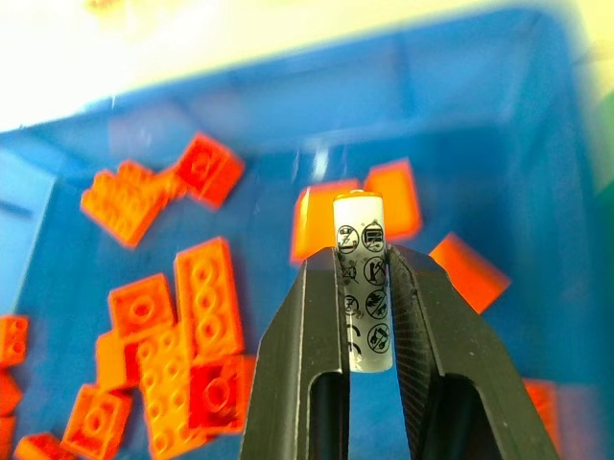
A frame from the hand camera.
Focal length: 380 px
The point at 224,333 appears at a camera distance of 17.3 cm.
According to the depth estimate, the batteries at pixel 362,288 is 9.7 cm from the camera.
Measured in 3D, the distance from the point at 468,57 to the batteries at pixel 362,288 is 10.2 cm.
